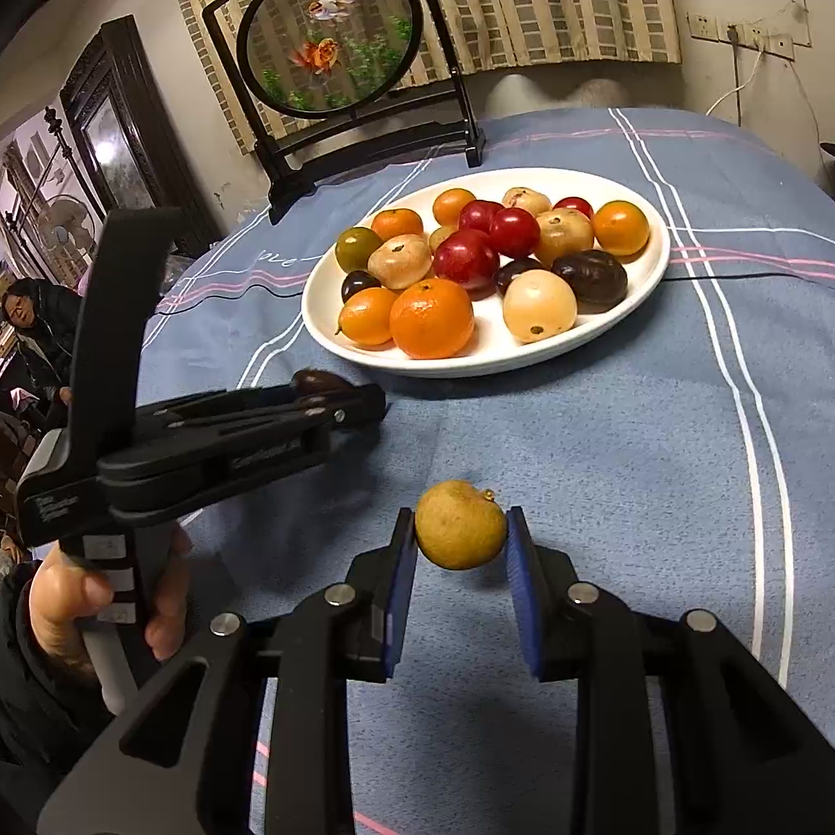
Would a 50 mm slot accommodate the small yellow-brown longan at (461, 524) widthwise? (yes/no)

Yes

